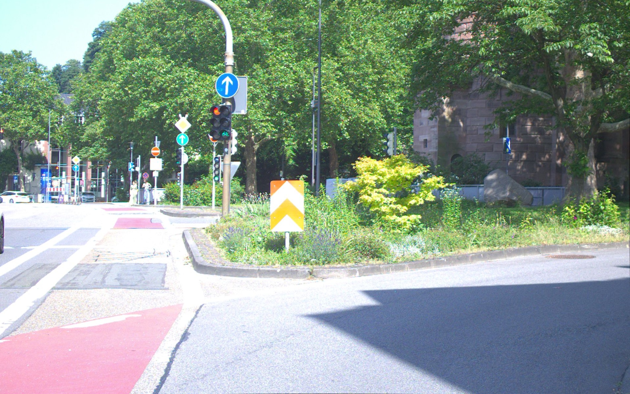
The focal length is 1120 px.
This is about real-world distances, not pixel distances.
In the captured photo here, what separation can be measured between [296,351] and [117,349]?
5.17 ft

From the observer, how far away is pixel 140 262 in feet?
62.9

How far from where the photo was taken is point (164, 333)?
35.7 feet

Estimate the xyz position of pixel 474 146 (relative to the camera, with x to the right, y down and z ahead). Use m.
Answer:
(8.86, -2.50, 61.56)

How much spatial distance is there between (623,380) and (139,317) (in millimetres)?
5425

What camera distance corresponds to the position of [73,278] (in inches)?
634

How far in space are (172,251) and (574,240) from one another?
7693mm

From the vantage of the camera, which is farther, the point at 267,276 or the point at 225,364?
the point at 267,276

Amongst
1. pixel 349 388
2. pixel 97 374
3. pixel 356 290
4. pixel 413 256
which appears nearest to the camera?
pixel 349 388

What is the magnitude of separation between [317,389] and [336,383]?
0.28 m

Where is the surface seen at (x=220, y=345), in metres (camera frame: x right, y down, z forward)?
(-0.81, 1.33, 9.94)

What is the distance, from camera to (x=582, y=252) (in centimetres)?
2005

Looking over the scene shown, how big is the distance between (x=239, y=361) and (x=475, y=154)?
53282mm

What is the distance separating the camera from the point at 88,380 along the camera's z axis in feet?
27.3

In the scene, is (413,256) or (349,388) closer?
(349,388)

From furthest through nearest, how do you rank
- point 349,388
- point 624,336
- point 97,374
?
point 624,336 > point 97,374 > point 349,388

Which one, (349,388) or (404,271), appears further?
(404,271)

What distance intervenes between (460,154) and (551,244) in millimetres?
41575

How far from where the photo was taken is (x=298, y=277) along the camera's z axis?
16.4 m

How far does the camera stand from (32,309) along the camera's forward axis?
12457mm

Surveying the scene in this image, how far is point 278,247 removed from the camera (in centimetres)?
1720

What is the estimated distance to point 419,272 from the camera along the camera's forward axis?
16992mm

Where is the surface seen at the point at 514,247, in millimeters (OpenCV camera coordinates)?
(3475, 939, 19389)
